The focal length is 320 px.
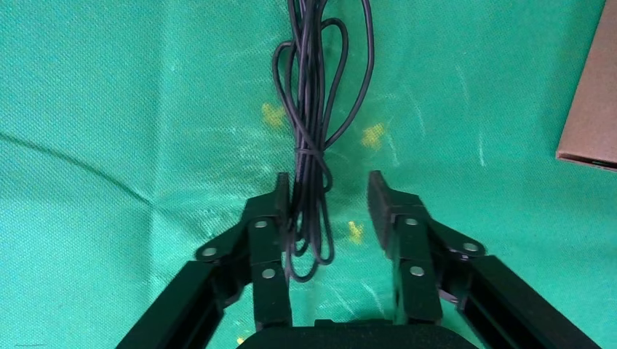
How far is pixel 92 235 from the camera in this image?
16.3 centimetres

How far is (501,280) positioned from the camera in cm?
9.4

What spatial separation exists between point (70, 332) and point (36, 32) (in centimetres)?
15.5

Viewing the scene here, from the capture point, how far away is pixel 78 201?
0.16 meters

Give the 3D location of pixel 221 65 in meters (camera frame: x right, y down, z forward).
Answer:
(-0.043, -0.055, 0.154)

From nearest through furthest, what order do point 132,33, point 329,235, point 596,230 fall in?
point 132,33 → point 329,235 → point 596,230

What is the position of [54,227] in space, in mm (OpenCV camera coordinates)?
(-130, 25, 159)

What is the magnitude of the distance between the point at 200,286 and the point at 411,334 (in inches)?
2.38

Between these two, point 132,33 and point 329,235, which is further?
point 329,235

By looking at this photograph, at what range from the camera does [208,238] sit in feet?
0.57

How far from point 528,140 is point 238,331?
0.22 m

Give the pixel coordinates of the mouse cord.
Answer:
(311,145)

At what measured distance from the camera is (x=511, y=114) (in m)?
0.19

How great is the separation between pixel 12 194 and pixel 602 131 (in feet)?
1.02

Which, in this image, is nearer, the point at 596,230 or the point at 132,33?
the point at 132,33

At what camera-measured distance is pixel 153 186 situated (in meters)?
0.16

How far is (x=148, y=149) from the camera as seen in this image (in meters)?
0.16

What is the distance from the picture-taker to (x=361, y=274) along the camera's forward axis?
200 mm
